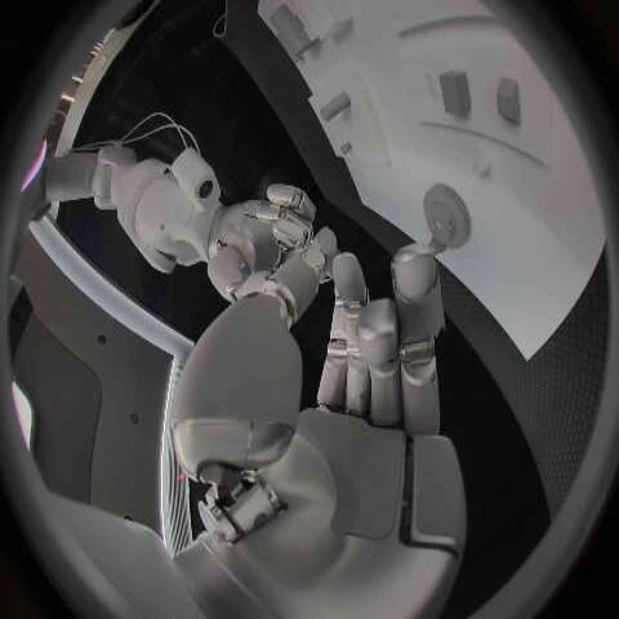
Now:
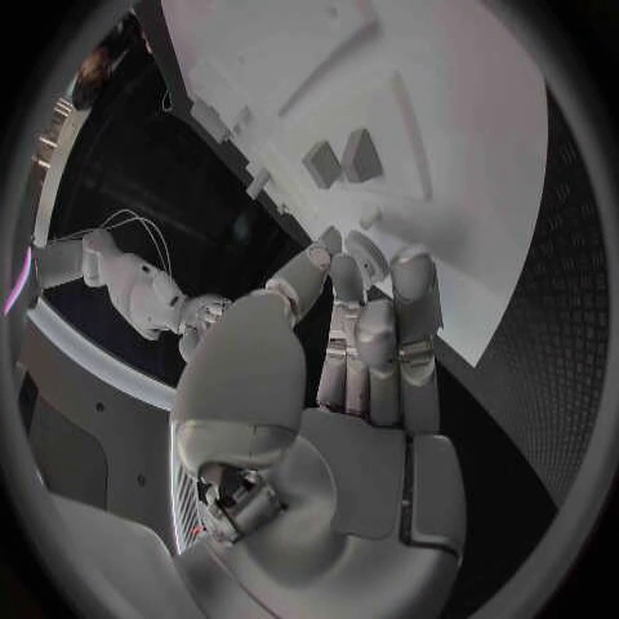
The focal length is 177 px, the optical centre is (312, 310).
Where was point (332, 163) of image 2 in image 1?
[466, 95]
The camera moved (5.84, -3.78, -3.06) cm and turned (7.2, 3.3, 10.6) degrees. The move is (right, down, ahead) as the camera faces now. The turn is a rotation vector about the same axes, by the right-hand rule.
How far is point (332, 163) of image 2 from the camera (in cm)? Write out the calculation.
In image 1: (466, 95)
Lens distortion: too large to triangulate
Estimated depth ≈ 9.9 cm
